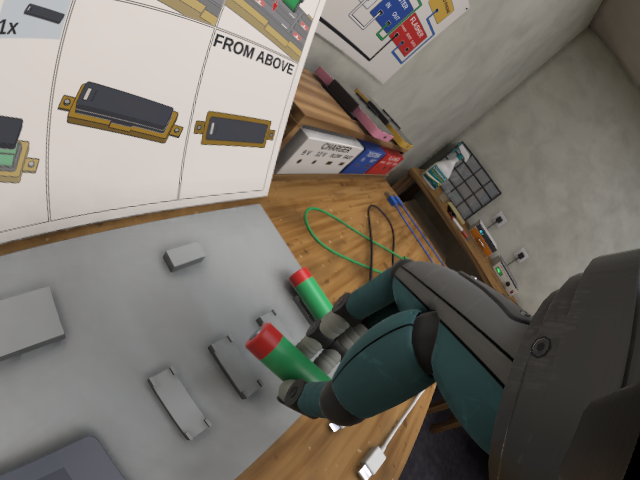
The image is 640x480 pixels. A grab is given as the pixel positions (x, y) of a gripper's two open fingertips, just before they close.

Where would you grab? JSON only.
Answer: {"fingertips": [[171, 237], [196, 280]]}

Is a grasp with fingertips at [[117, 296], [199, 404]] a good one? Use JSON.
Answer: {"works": false, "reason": "finger_hits_object"}

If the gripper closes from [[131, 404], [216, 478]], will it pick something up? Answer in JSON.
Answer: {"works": false, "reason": "slips"}

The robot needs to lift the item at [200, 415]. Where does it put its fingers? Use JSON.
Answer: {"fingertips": [[134, 340], [225, 460]]}

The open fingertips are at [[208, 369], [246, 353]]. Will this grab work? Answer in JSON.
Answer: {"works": true}

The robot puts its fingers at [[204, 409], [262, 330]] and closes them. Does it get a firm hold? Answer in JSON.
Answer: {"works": false, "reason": "blocked"}

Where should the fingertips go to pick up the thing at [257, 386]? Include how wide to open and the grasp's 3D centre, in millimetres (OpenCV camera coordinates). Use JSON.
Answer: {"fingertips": [[210, 382], [253, 354]], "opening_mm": 40, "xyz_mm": [-55, 82, 167]}

